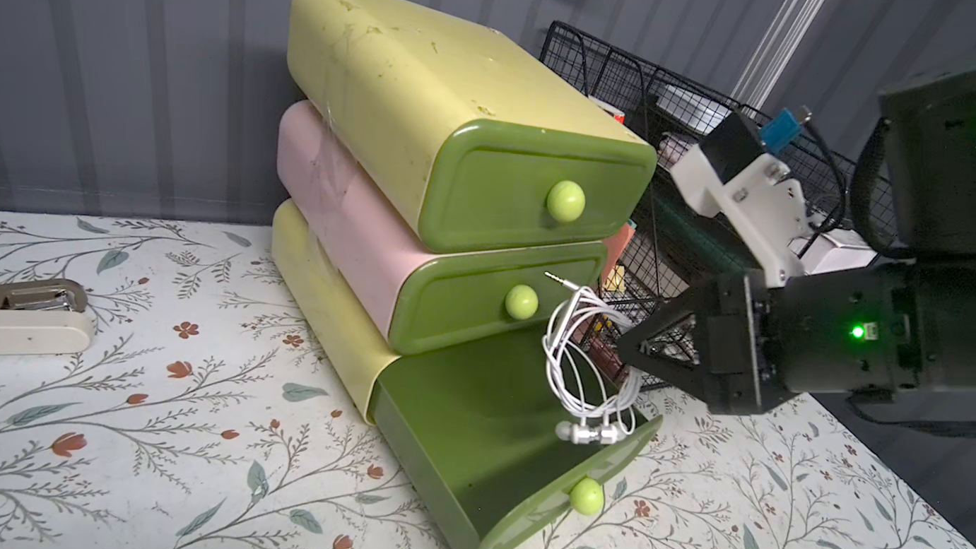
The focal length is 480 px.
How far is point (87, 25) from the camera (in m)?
0.364
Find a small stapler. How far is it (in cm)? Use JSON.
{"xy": [15, 318], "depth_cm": 29.3}
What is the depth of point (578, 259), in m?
0.371
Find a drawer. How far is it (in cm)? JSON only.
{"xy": [478, 141], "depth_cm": 23.7}
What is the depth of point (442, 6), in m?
0.477
